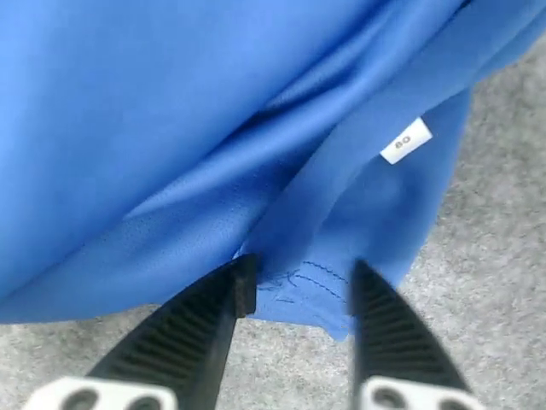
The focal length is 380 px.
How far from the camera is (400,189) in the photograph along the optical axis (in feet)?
0.417

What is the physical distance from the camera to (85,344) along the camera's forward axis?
16.8 cm

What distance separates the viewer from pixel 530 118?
12.4 cm

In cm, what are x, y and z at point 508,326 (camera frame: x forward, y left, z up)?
(15.9, -9.4, -5.0)

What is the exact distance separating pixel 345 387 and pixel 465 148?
117 millimetres

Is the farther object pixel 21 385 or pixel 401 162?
pixel 21 385

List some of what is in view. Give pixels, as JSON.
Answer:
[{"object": "blue shirt", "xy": [213, 103]}]

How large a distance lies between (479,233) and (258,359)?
10.4 cm

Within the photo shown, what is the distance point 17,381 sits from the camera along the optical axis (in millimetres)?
175

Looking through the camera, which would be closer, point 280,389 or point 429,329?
point 429,329

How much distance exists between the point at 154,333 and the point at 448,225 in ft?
0.346

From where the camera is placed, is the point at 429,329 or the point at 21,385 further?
the point at 21,385

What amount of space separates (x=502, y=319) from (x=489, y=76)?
0.320ft

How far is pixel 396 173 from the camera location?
0.126 metres

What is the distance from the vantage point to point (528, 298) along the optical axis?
153 millimetres

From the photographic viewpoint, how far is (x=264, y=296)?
0.476 feet

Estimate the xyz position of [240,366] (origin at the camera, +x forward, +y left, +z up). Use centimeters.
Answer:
(17.1, 1.8, -7.1)

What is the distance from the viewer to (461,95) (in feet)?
0.383
